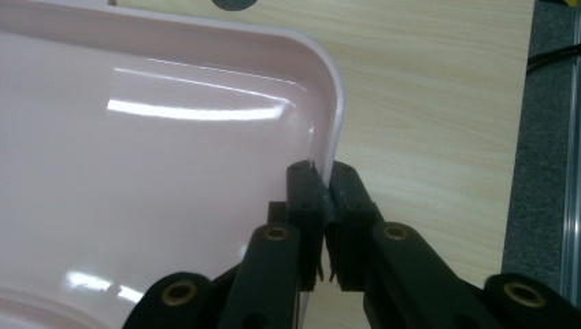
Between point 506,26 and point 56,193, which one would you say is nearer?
point 56,193

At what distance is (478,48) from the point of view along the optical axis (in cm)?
23.3

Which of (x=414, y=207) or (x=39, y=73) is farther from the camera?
(x=414, y=207)

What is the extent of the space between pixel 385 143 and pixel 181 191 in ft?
0.50

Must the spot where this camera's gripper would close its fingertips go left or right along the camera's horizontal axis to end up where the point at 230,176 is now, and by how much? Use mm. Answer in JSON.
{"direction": "left", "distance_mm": 41}

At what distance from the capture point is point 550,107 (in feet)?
2.55

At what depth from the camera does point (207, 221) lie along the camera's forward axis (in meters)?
0.16

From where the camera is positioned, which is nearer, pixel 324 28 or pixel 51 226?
pixel 51 226

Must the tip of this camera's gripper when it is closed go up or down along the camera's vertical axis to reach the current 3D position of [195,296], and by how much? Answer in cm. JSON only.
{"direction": "down", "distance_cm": 1.8}

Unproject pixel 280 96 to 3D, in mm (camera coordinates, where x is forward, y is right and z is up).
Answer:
(156, -5, 35)

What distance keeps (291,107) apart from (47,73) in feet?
0.48

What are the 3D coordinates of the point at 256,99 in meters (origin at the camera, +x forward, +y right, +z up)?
(0.160, -0.018, 0.035)

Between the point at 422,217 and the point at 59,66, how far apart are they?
0.26 meters

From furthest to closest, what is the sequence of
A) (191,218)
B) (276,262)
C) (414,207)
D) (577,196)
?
(577,196)
(414,207)
(191,218)
(276,262)

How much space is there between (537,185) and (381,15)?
782 millimetres

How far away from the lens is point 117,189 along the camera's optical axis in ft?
0.55

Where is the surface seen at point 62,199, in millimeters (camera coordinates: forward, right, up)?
(170, -131, -20)

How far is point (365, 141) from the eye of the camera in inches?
9.08

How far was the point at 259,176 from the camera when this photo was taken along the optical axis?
15.9cm

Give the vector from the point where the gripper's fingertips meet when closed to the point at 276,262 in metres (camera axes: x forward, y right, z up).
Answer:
(-0.052, -0.012, -0.013)

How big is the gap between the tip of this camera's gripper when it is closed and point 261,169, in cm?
5.3

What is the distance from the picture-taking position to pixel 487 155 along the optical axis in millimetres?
220

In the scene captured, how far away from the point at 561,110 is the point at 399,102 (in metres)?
0.83

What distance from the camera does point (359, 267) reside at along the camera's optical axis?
75 millimetres

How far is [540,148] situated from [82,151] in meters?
0.97

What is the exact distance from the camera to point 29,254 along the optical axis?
16.8 centimetres

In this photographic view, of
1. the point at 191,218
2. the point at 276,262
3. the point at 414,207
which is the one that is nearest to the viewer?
the point at 276,262
